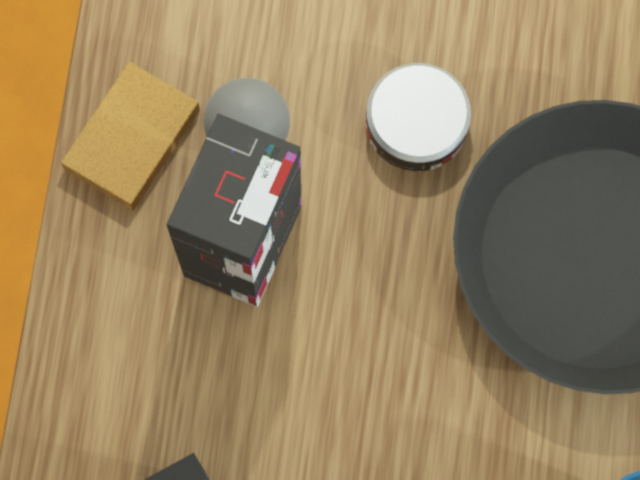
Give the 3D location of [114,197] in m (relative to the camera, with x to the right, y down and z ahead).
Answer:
(-0.168, -0.035, 1.323)

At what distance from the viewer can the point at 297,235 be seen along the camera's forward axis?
1328 millimetres

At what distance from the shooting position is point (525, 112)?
4.445ft

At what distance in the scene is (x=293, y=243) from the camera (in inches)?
52.21

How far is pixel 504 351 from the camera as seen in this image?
126.0cm

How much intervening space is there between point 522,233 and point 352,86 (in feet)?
0.618

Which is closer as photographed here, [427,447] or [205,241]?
[205,241]

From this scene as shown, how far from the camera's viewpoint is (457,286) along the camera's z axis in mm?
1318

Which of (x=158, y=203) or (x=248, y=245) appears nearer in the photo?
(x=248, y=245)

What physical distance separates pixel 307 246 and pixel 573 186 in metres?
0.225

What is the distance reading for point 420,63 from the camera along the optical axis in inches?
52.41

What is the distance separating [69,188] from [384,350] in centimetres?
29.1

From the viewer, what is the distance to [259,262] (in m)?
1.208

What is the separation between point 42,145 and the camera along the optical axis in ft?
7.517

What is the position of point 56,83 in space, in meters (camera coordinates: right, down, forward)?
(-0.376, -0.223, 2.314)

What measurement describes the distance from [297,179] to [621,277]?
0.286m
